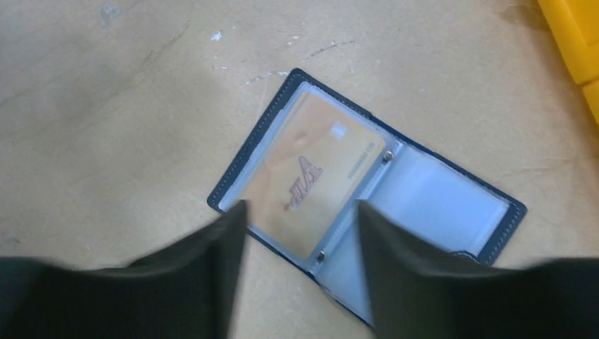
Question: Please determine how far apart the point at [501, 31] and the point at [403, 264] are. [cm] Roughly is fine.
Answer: Approximately 18 cm.

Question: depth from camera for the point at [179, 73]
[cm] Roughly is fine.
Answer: 21 cm, roughly.

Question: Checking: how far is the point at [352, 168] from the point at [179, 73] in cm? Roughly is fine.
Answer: Best guess: 13 cm.

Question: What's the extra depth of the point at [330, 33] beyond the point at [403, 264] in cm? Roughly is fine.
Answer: Roughly 12 cm.

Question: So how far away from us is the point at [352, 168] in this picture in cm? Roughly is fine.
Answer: Depth: 18 cm.

